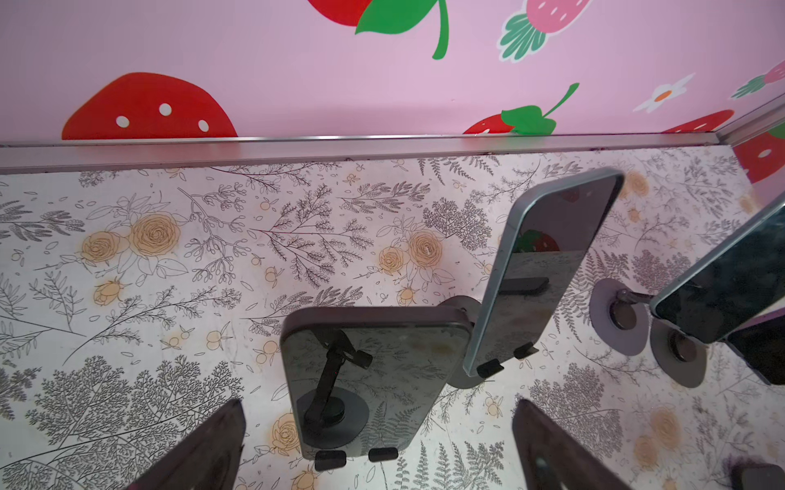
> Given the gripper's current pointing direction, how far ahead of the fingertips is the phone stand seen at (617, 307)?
8.1 inches
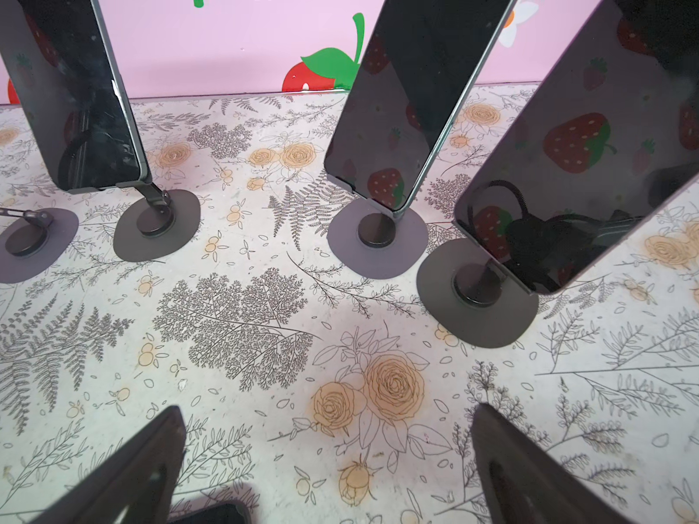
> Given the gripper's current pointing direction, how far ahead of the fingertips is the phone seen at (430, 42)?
5.4 inches
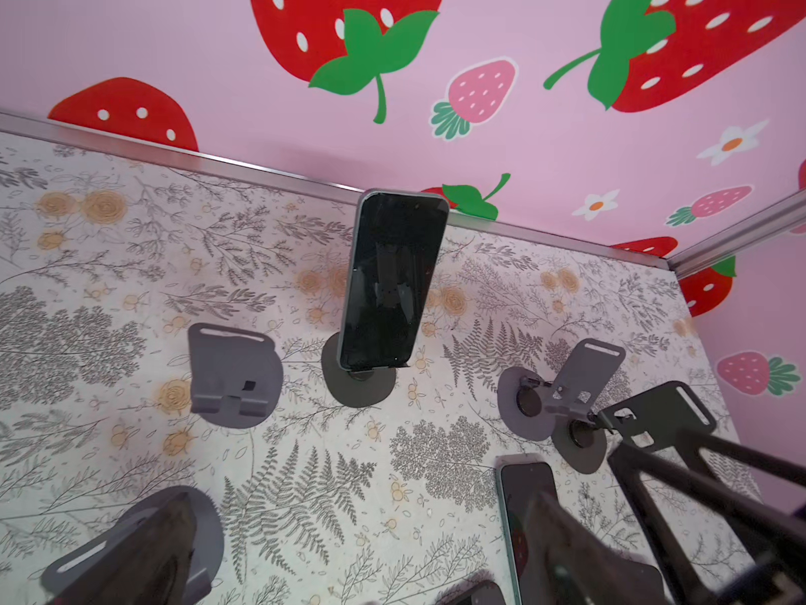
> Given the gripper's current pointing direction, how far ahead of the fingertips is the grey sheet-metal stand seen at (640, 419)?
8.3 inches
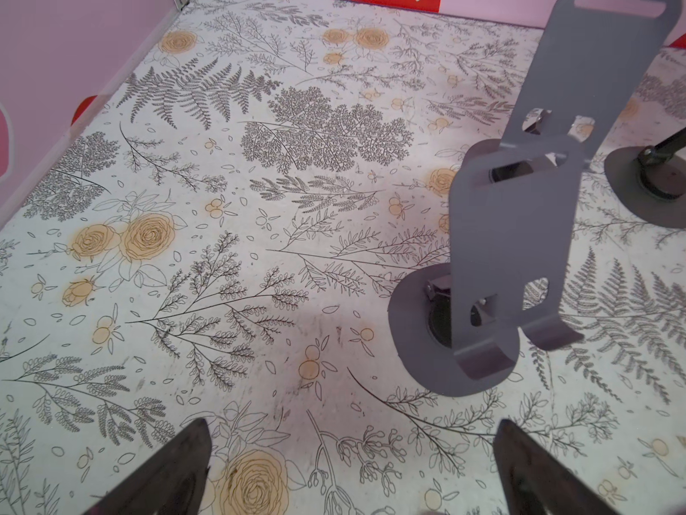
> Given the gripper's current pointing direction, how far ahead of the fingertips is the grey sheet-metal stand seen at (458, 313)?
1.6 inches
